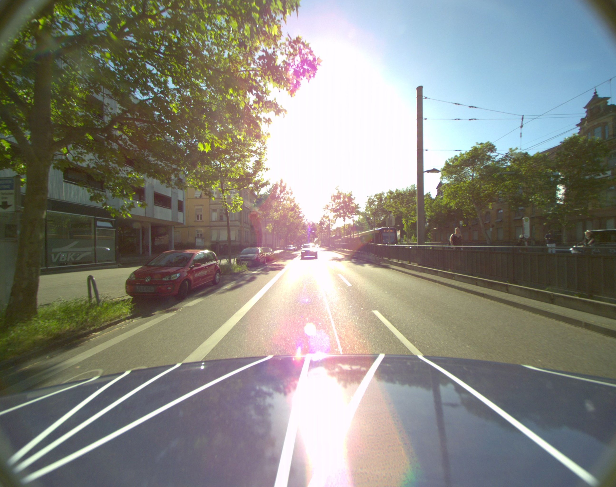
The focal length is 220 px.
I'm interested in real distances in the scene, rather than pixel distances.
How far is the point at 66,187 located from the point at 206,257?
13.6m

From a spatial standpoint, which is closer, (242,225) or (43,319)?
(43,319)

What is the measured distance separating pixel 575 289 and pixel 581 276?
275 millimetres

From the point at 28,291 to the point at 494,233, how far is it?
63.4m

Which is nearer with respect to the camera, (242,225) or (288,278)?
(288,278)

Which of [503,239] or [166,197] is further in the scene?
[503,239]

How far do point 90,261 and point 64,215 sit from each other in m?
3.03

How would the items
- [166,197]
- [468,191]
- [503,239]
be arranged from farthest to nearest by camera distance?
1. [503,239]
2. [468,191]
3. [166,197]

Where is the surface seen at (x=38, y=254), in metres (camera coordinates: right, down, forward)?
(-4.84, 0.16, 3.87)

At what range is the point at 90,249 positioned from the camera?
45.2ft

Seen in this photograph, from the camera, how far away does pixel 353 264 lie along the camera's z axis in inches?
651

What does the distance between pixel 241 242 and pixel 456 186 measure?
1537 inches

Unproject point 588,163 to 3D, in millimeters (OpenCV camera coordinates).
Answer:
(29131, -8544, 22581)

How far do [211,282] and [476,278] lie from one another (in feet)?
30.1

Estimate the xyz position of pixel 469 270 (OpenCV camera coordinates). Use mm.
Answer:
(5128, 788, 6914)

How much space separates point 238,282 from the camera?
10367mm

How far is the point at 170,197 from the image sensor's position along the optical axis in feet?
85.6

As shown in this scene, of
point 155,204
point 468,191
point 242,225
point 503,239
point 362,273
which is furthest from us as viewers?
point 503,239

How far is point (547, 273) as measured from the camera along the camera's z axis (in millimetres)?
4656

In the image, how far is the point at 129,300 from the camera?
20.1 ft

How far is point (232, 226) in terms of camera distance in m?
39.9

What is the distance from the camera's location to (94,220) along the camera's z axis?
13799 millimetres

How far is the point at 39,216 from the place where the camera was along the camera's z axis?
12.6ft
